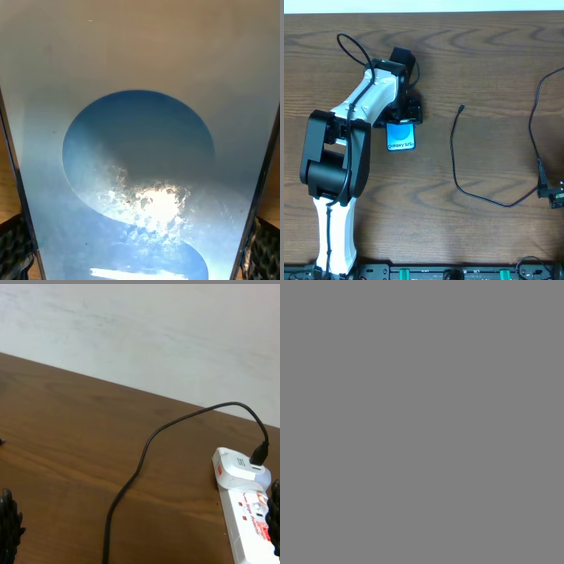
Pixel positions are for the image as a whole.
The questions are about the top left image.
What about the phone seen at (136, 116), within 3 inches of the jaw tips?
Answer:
yes
